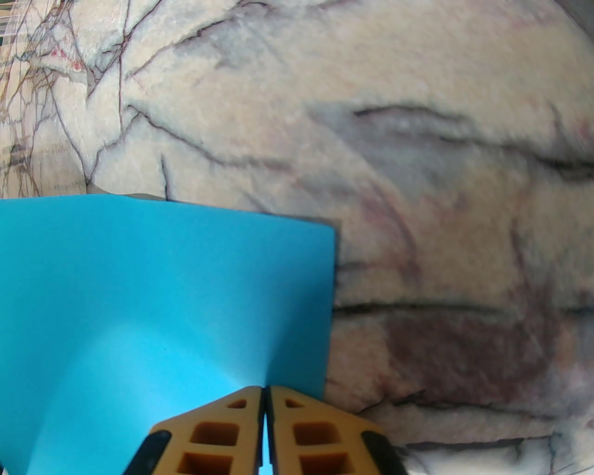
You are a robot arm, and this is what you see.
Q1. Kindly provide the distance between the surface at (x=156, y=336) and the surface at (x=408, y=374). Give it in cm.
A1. 8.8

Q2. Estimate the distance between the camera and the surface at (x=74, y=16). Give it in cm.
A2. 10.6

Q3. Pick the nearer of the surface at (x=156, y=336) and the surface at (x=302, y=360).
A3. surface at (x=302, y=360)

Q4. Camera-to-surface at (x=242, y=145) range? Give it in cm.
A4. 7.1

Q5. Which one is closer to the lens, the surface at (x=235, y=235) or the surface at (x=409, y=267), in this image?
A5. surface at (x=409, y=267)

